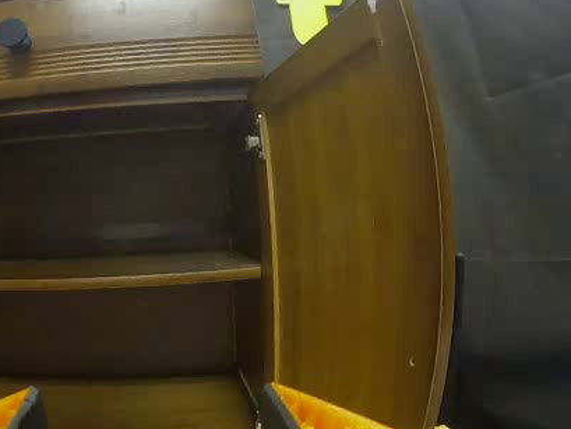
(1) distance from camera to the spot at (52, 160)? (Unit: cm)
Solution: 69.1
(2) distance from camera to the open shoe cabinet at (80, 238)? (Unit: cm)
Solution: 70.8
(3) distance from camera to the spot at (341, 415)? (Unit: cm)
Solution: 12.5
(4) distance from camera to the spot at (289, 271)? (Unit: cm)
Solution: 43.5
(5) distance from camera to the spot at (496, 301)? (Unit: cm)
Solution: 79.7
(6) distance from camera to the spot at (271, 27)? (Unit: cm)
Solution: 117.6
